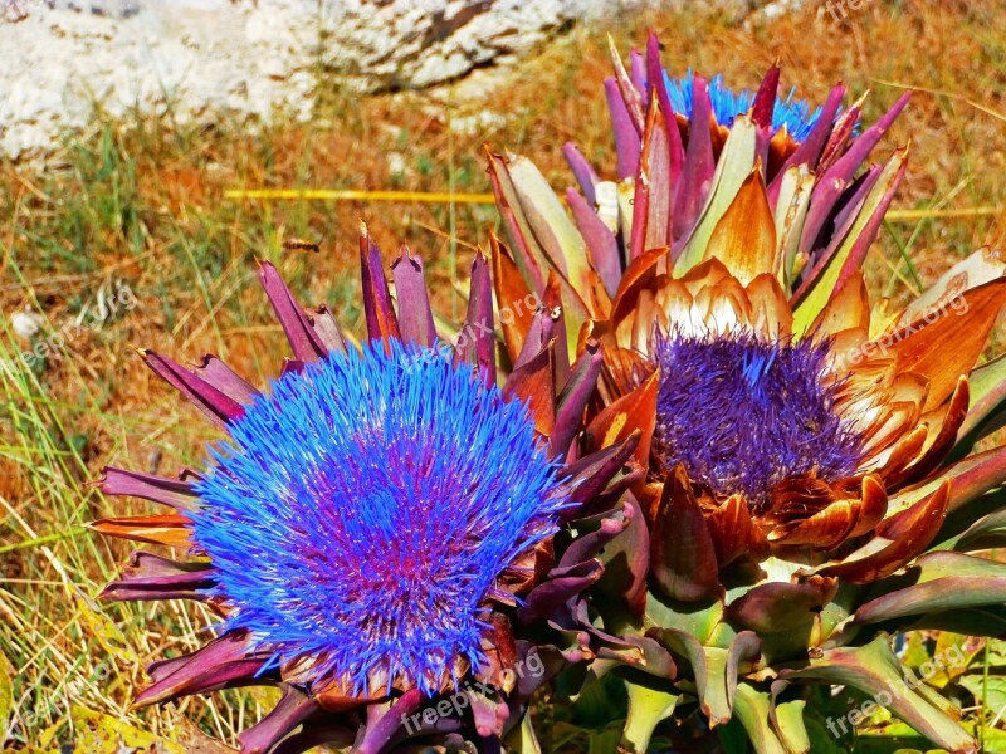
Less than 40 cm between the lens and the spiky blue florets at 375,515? yes
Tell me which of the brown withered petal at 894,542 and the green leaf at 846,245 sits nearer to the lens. the brown withered petal
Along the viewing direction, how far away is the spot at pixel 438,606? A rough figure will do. The spot at pixel 438,606 sits about 32 cm away.
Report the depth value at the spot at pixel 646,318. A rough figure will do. 36 cm.
